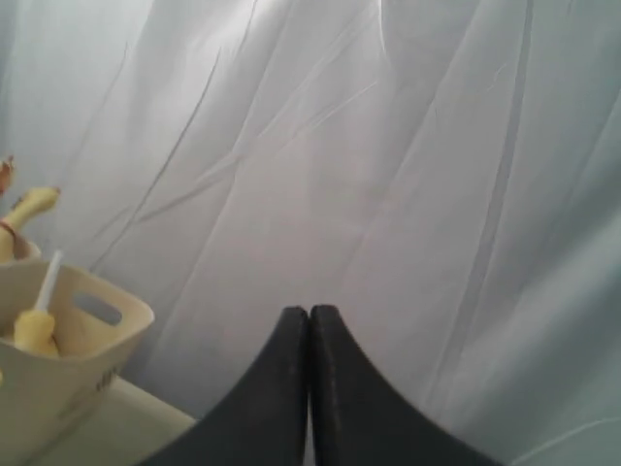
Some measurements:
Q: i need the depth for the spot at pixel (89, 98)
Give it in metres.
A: around 0.880 m
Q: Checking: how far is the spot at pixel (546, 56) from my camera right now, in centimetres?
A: around 75.6 cm
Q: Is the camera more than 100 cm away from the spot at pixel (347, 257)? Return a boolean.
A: false
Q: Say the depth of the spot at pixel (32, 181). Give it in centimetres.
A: around 89.9 cm
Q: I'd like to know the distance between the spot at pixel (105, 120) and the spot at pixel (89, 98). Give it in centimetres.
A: around 5.2 cm
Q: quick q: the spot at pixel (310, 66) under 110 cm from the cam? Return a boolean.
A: true
